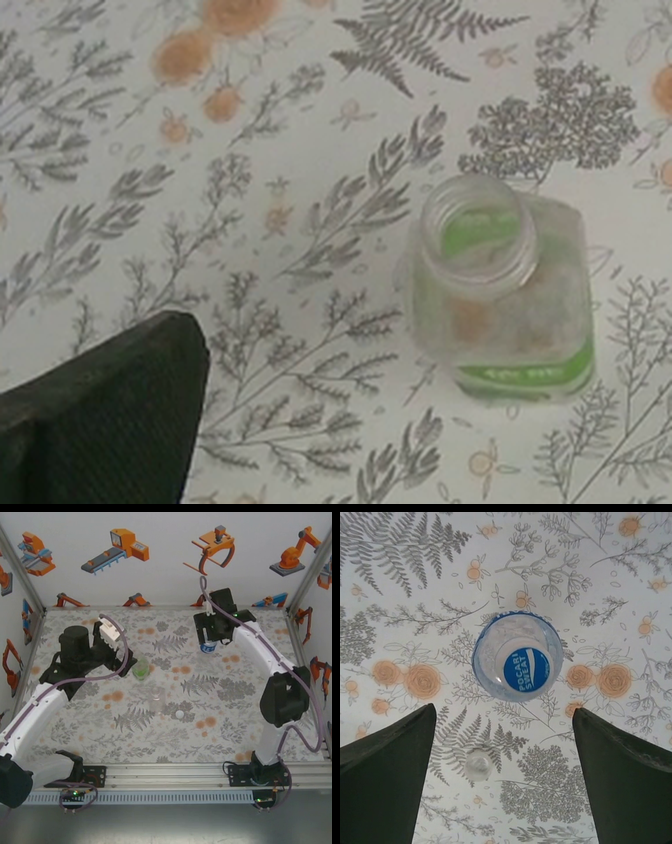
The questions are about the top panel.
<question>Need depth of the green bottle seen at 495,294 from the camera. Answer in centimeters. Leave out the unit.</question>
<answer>25.3</answer>
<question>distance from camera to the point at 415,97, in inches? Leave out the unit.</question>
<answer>17.2</answer>
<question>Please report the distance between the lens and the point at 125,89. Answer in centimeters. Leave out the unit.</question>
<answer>48.4</answer>
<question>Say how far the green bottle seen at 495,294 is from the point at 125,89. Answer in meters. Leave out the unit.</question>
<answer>0.293</answer>
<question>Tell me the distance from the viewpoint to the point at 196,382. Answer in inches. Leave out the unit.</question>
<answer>6.1</answer>
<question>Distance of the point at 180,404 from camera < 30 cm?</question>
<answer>Yep</answer>
